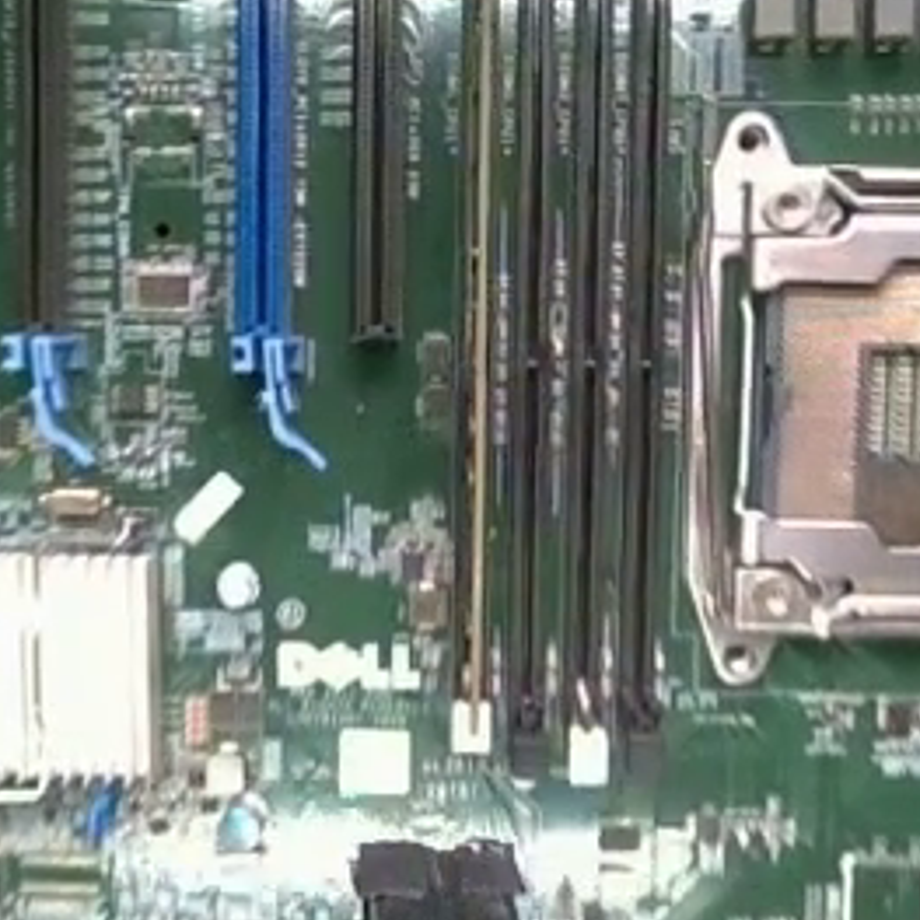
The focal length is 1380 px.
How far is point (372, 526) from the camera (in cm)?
25.7
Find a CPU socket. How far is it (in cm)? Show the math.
Position in the image: (900, 393)
Endpoints: (900, 636), (906, 168)
Apparent span = sqrt((906 - 900)**2 + (636 - 168)**2) = 468 px
Actual span ~ 8.4 cm
Depth = focal length * actual span / apparent span = 1380 * 8.4 / 468 = 24.8 cm
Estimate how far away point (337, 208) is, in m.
0.25
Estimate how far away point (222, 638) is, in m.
0.26
